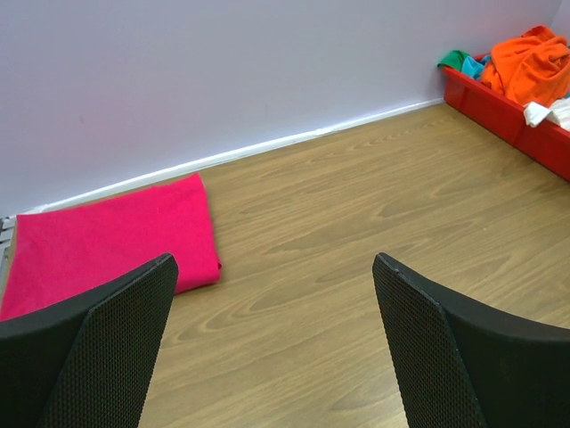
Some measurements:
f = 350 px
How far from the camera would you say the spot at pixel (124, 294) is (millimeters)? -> 103 mm.
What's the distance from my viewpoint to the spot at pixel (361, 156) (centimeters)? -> 65.2 cm.
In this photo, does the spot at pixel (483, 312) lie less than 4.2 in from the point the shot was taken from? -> Yes.
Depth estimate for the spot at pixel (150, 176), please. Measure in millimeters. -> 649 mm.
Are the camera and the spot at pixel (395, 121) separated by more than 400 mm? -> Yes.
